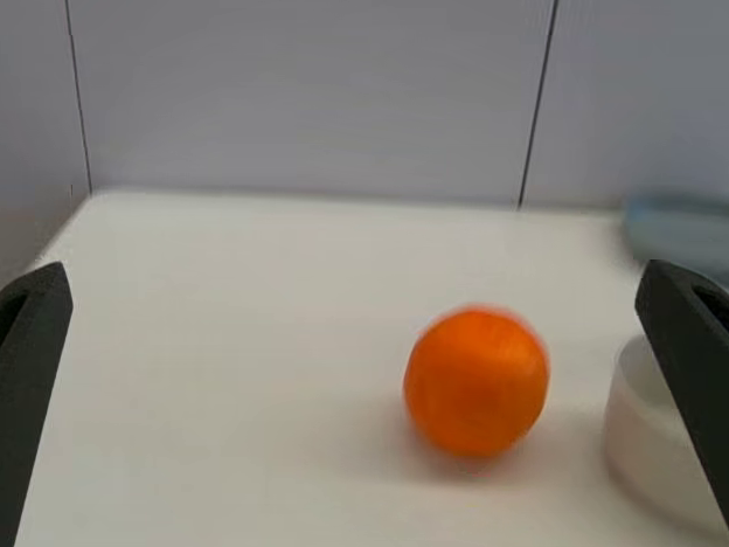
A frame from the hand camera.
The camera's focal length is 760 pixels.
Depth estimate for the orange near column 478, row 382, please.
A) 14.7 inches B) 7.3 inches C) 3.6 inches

A) 14.7 inches

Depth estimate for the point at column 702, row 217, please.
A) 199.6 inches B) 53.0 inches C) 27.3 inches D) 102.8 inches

C) 27.3 inches

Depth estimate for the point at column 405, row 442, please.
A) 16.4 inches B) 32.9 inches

A) 16.4 inches

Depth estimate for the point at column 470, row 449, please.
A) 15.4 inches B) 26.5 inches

A) 15.4 inches

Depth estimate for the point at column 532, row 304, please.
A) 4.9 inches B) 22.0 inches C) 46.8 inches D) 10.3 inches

B) 22.0 inches

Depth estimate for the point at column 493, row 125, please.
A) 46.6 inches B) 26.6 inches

B) 26.6 inches

